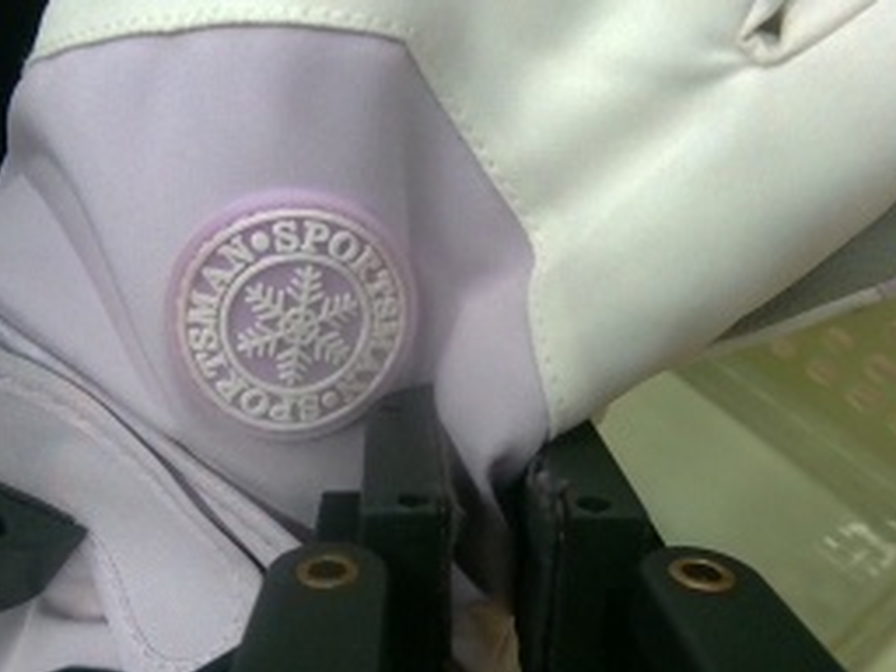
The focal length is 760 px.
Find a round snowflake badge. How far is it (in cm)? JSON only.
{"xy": [295, 327], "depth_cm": 8.7}
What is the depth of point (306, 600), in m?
0.063
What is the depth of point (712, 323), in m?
0.087
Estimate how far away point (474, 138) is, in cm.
8.5
